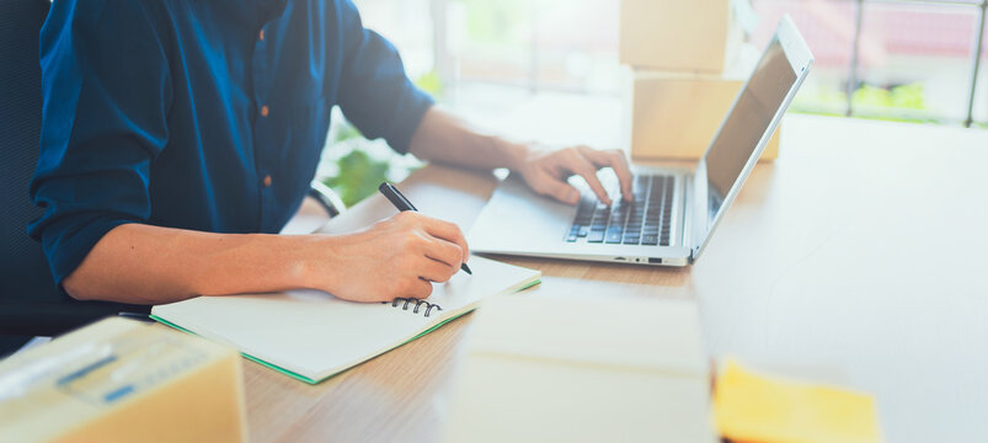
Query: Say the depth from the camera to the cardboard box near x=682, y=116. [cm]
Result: roughly 143.9 cm
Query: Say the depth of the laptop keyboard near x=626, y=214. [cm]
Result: roughly 125.1 cm
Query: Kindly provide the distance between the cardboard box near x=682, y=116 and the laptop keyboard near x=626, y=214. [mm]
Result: roughly 231 mm
